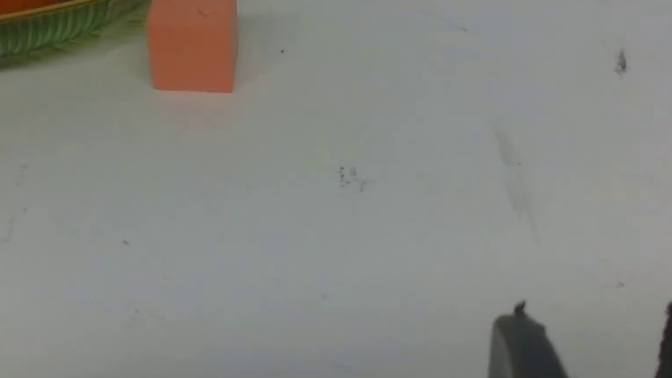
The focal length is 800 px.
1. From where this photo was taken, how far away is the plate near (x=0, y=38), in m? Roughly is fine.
It's 0.33 m away.
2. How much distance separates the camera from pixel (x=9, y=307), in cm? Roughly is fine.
The camera is 27 cm from pixel (x=9, y=307).
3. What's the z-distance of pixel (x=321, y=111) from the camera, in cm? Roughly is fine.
It's about 35 cm away.
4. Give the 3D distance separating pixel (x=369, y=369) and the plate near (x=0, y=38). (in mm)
I get 210 mm.
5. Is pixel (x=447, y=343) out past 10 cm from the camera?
Yes.
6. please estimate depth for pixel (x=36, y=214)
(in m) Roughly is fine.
The camera is 0.30 m from pixel (x=36, y=214).
